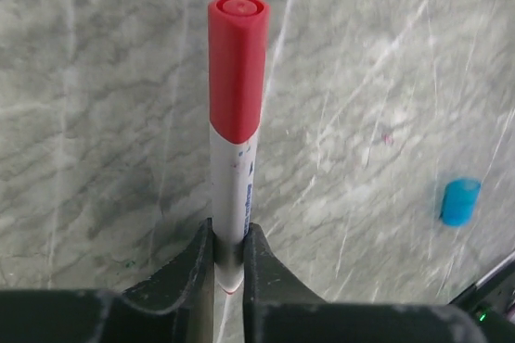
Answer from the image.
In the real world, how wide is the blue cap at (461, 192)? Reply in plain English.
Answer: About 0.9 inches across.
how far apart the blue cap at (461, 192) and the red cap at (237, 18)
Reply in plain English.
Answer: Just about 9.4 inches.
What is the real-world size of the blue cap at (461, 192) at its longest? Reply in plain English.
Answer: Maybe 1.4 inches.
